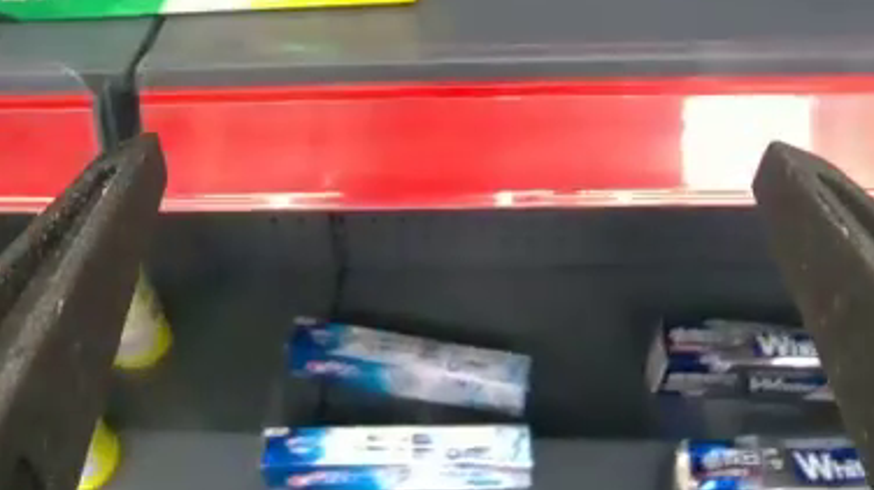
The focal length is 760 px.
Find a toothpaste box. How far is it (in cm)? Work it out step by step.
Location: (319, 460)
Endpoints: (263, 459), (531, 459)
Span in the image = 531 − 263 = 268 px
Real span ≈ 19.1 cm
Depth = focal length × real span / span in the image = 760 × 19.1 / 268 = 54.2 cm
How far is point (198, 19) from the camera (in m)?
0.279
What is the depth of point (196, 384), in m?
0.618
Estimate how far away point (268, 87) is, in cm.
24.7
